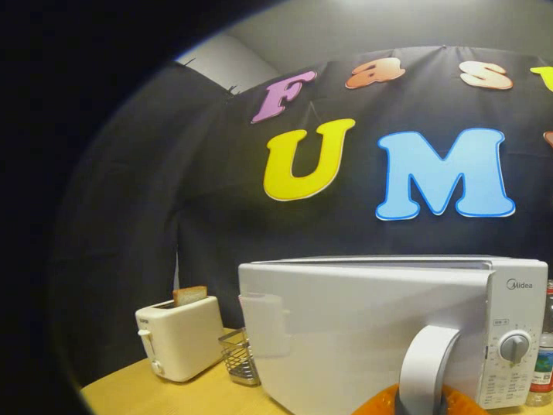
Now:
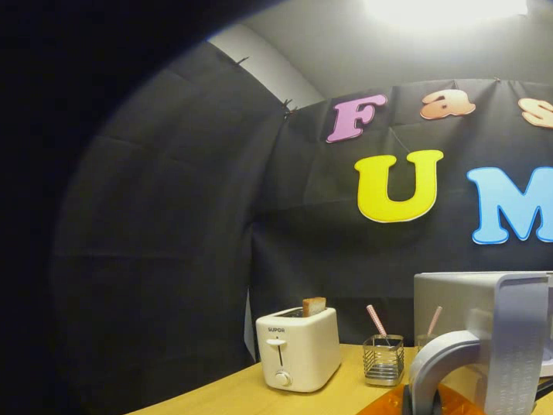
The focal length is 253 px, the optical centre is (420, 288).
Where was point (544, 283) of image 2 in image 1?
moved
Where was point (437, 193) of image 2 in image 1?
[341, 164]
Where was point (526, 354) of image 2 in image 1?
moved
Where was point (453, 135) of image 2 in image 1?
[374, 102]
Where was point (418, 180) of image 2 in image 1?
[323, 152]
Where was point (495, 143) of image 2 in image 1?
[420, 107]
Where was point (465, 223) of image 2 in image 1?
[370, 197]
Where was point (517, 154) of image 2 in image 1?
[445, 116]
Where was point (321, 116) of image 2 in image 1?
[254, 98]
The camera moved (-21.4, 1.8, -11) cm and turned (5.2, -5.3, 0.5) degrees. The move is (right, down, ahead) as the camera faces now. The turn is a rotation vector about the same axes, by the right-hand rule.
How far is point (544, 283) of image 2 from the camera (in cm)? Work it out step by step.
Match in image 1: it moved, so can't triangulate
Depth ≈ 12.0 cm
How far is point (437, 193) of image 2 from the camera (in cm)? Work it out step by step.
Match in image 1: (341, 164)
Lens distortion: too large to triangulate
Depth ≈ 74.3 cm
